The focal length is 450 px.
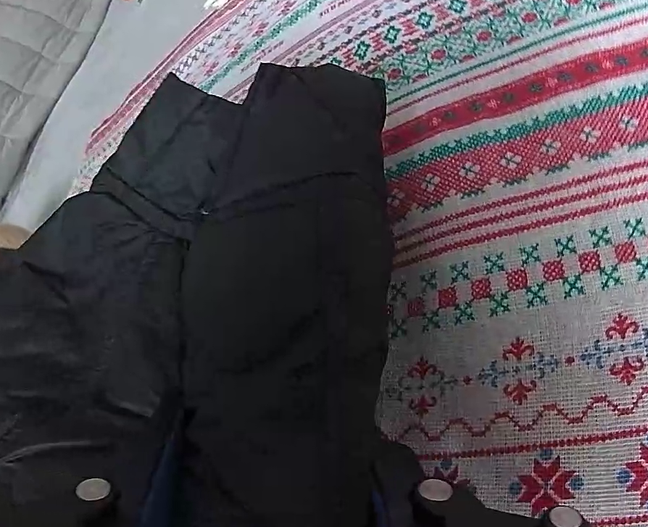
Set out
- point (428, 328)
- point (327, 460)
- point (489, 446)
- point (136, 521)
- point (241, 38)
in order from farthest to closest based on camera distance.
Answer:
1. point (241, 38)
2. point (428, 328)
3. point (489, 446)
4. point (327, 460)
5. point (136, 521)

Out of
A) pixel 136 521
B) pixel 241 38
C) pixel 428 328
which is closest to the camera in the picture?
pixel 136 521

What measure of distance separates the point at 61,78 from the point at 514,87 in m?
1.06

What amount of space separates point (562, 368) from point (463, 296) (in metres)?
0.04

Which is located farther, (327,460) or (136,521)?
(327,460)

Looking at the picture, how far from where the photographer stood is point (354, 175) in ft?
0.42

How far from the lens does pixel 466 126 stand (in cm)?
16.4

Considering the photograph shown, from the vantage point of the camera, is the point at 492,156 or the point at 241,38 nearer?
the point at 492,156

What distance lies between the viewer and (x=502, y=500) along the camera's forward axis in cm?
10.4

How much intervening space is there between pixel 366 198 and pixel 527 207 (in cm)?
5.6

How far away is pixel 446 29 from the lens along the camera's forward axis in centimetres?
19.0

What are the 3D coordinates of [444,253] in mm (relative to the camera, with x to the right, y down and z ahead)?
(41, -4, 149)

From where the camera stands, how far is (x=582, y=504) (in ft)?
0.29

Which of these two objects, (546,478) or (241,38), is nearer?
(546,478)

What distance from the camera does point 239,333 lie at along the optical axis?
0.12 meters

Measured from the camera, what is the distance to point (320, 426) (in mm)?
99

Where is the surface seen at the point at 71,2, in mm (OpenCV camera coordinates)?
(-673, -751, 948)

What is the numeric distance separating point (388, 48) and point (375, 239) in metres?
0.14

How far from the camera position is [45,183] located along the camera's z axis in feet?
1.89

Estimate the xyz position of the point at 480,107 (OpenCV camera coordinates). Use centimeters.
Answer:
(6.3, -6.2, 16.3)

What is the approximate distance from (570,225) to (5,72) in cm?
111.3

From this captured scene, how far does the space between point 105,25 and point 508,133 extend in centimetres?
118.5

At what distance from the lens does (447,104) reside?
6.84 inches
